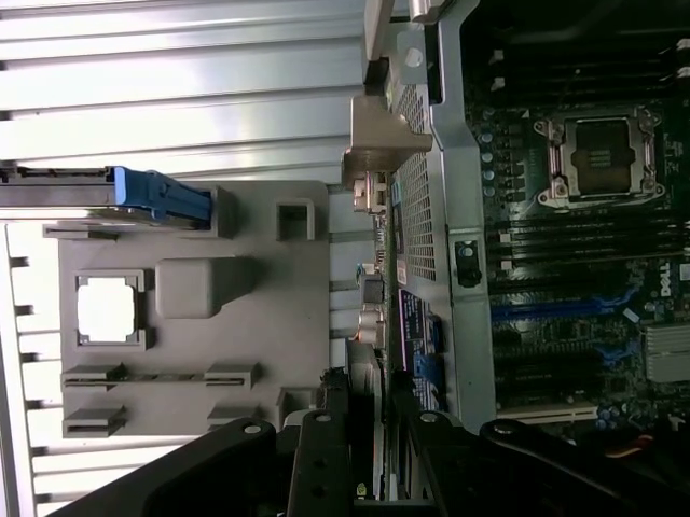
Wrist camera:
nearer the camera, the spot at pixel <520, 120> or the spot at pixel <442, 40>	The spot at pixel <442, 40>.
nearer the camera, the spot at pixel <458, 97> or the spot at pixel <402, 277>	The spot at pixel <458, 97>.
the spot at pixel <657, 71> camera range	326 mm.
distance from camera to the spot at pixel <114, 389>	344 mm.
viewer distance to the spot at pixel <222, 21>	342 mm.
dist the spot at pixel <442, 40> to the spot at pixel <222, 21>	228 mm.
